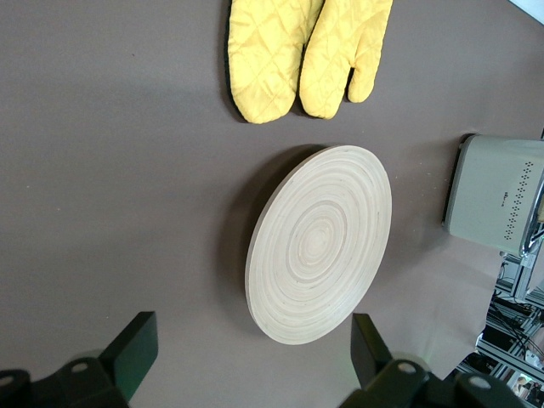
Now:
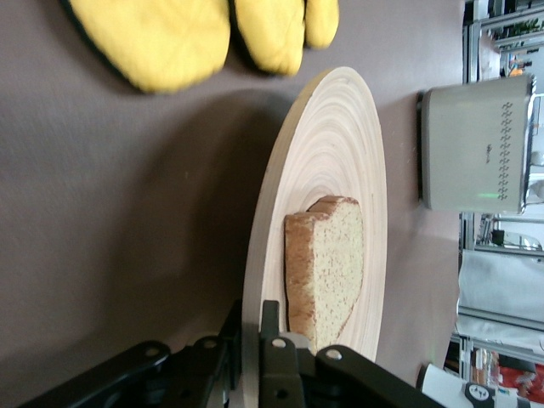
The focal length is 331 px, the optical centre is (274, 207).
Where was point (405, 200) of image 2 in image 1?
[425, 217]
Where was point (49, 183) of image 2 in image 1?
[206, 153]
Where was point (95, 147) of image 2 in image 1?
[224, 142]
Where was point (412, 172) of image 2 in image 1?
[438, 199]
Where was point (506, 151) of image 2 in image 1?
[518, 201]
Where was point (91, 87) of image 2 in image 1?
[228, 119]
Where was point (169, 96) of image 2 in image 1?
[258, 124]
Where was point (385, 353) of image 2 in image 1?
hidden
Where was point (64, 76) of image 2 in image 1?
[220, 114]
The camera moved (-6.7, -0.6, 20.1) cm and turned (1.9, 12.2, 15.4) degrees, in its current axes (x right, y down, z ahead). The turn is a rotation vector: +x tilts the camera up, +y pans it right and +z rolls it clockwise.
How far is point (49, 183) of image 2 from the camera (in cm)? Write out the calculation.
Same point in image 1: (206, 153)
Lens distortion: small
With the camera's turn undone = (206, 153) rotated by (-1.9, -12.2, -15.4) degrees = (118, 192)
Shift in x = 118 - 49 = 69 px
Pixels from centre = 118 - 274 = -156 px
Depth = (focal length * move right - pixels from centre * move ahead) / shift = (331 * (-6.7) - (-156) * 20.1) / 69 = (-2217.7 - (-3135.6)) / 69 = 917.9 / 69 = 13.3 cm
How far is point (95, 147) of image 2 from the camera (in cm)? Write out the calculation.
Same point in image 1: (224, 142)
Lens distortion: small
With the camera's turn undone = (224, 142) rotated by (-1.9, -12.2, -15.4) degrees = (134, 176)
Shift in x = 134 - 95 = 39 px
Pixels from centre = 134 - 274 = -140 px
Depth = (focal length * move right - pixels from centre * move ahead) / shift = (331 * (-6.7) - (-140) * 20.1) / 39 = (-2217.7 - (-2814)) / 39 = 596.3 / 39 = 15.3 cm
